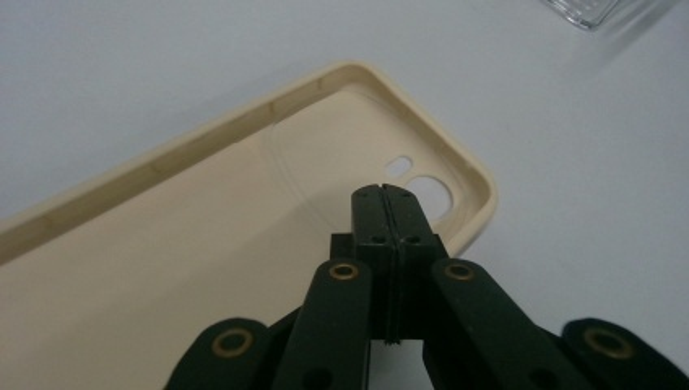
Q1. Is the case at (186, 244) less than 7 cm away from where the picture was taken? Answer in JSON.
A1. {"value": false}

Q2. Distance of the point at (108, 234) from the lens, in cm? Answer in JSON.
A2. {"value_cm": 10.1}

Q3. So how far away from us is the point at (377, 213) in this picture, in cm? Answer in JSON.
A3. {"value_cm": 8.7}

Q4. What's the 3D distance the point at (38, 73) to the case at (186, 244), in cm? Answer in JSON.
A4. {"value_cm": 8.7}

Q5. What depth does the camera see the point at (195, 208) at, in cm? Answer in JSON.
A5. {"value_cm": 11.0}

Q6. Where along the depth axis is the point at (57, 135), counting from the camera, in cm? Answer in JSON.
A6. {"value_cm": 11.4}

